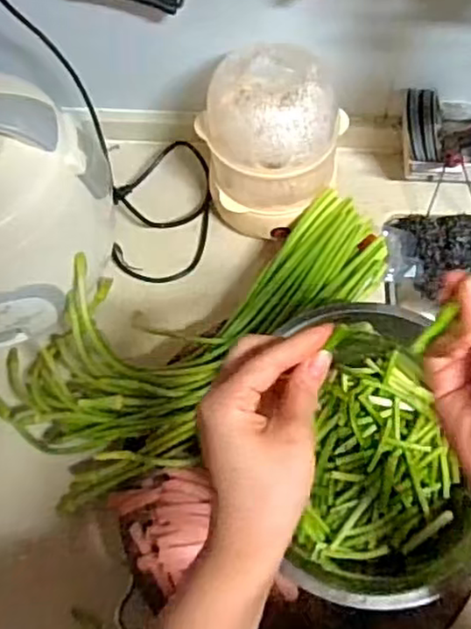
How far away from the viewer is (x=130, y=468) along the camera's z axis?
1.991 ft

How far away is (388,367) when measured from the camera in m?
0.601

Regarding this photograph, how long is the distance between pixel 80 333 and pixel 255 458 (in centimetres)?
32.7

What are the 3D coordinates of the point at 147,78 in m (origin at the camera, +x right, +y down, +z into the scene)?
(-0.108, -0.293, 0.786)

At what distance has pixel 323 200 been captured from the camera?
694mm

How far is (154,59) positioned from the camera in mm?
770

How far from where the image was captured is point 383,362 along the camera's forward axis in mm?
610

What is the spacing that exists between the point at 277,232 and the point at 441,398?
359 millimetres

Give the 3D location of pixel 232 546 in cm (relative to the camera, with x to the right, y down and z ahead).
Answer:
(0.0, 11.9, 36.9)

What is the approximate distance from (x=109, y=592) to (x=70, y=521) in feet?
0.234

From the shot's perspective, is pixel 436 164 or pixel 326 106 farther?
pixel 436 164

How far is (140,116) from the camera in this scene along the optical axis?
2.568ft

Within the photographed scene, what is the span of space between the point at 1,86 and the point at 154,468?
369 millimetres

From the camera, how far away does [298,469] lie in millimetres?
372

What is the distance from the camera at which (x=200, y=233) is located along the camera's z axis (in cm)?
76.0

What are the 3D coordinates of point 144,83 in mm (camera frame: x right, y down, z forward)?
(-112, -288, 791)

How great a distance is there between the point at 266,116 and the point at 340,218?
14.7 cm

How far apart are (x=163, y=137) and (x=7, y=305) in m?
0.304

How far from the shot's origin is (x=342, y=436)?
0.589 m
